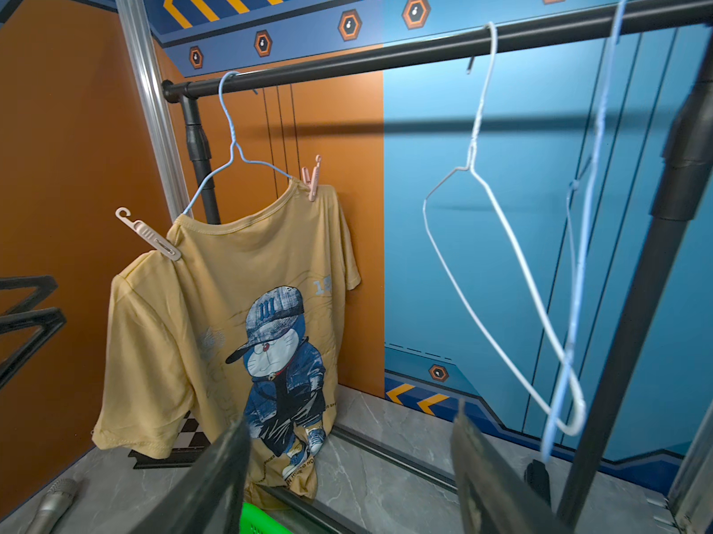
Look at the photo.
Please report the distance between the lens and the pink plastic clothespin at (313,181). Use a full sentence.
The pink plastic clothespin at (313,181) sits 535 mm from the camera.

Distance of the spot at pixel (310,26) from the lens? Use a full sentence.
The range from the camera to the spot at pixel (310,26) is 558 mm.

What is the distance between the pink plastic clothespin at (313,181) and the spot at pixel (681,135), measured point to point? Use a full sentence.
The 3D distance between the pink plastic clothespin at (313,181) and the spot at pixel (681,135) comes to 449 mm.

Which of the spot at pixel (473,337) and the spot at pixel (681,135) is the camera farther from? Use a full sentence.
Comparing the spot at pixel (681,135) and the spot at pixel (473,337), the more distant object is the spot at pixel (473,337).

